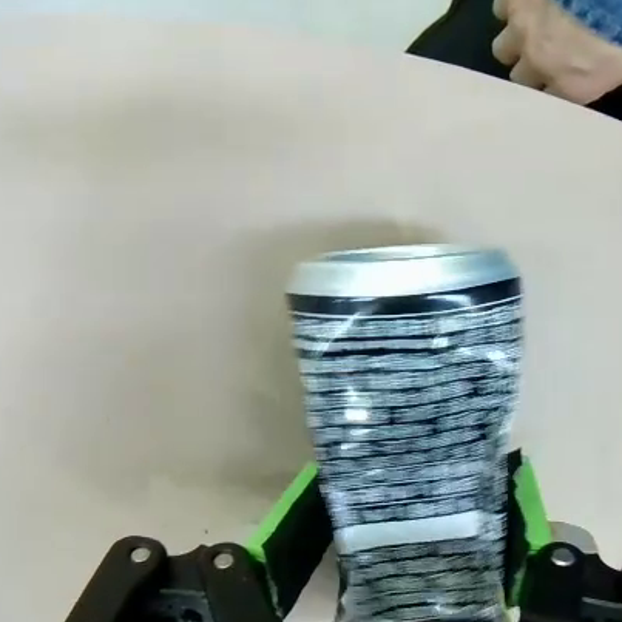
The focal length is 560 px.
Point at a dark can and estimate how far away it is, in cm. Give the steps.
Pixel: (412, 436)
Endpoints: (319, 466), (506, 458)
Size in pixels = √((506 - 319)² + (466 - 458)²) = 187 px
Actual size ≈ 4.3 cm
Depth = focal length · actual size / size in pixels = 560 · 4.3 / 187 = 12.9 cm
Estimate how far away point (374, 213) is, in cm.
14.3
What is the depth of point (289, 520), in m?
0.13
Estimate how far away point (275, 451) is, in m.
0.15
